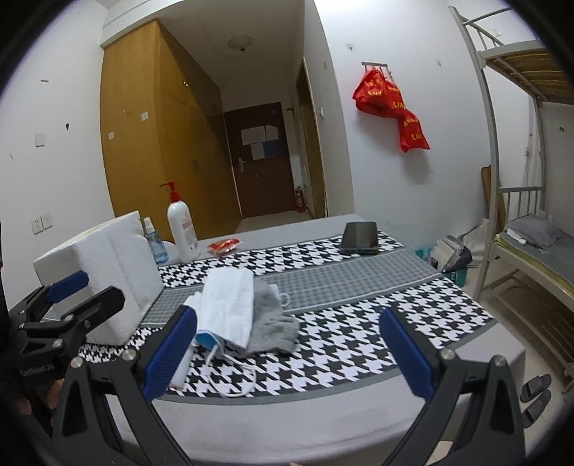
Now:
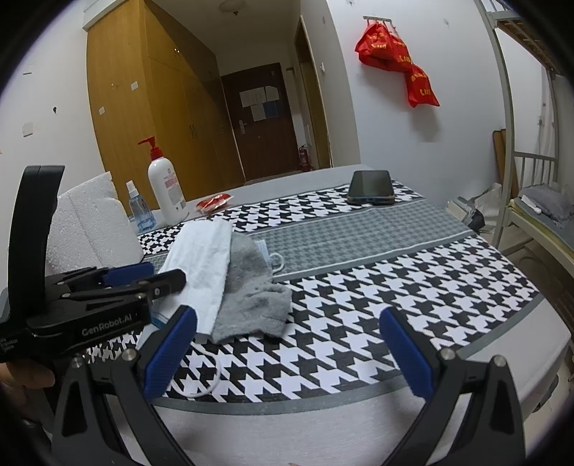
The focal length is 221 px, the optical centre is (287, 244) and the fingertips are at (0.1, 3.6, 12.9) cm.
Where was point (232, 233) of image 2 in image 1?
[253, 278]
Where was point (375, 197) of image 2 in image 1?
[362, 248]
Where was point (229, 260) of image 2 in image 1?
[253, 297]
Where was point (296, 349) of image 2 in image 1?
[302, 360]
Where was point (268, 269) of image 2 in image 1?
[281, 306]
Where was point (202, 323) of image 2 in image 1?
[240, 340]
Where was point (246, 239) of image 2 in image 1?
[263, 283]
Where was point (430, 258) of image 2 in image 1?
[401, 297]
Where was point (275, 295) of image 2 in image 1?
[288, 324]
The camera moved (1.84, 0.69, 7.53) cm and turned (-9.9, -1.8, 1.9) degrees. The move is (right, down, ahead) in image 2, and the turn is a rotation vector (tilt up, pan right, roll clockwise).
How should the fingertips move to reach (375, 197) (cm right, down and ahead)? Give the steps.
In image 1: (362, 248)
Lens distortion: too large to triangulate
Depth ≈ 31.4 cm
Right of the camera ≈ 13.5 cm
Down from the camera ≈ -7.2 cm
From the fingertips = (right, down, depth) − fingertips = (13.5, -7.2, 31.4) − (0.1, 3.6, 12.9) = (13.4, -10.8, 18.5) cm
Between the fingers? no
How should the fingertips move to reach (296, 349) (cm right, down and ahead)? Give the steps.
In image 1: (302, 360)
Lens distortion: too large to triangulate
Depth ≈ 14.4 cm
Right of the camera ≈ 0.7 cm
Down from the camera ≈ 7.5 cm
From the fingertips = (right, down, depth) − fingertips = (0.7, 7.5, 14.4) − (0.1, 3.6, 12.9) = (0.6, 3.9, 1.5) cm
Between the fingers? no
